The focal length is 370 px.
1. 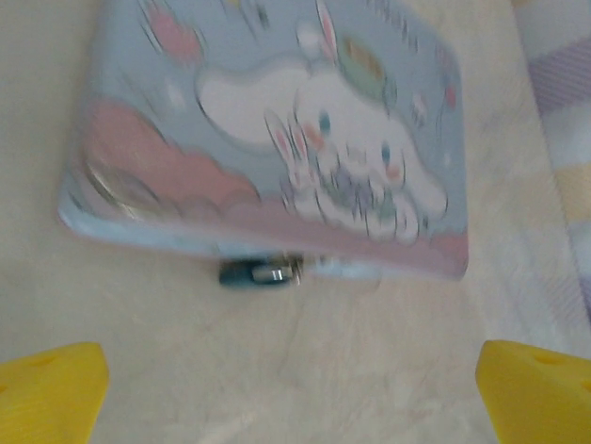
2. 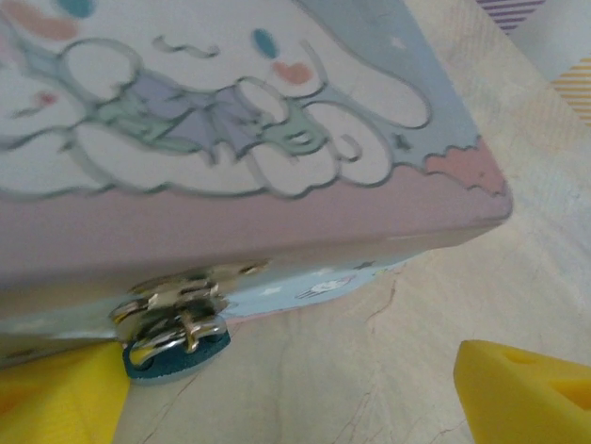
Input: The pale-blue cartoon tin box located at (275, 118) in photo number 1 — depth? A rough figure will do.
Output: 12 centimeters
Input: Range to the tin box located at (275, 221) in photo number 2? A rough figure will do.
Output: 6 centimeters
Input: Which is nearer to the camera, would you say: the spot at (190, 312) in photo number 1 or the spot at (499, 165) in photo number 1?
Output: the spot at (190, 312) in photo number 1
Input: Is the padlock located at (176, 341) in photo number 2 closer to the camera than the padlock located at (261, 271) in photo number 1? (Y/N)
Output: Y
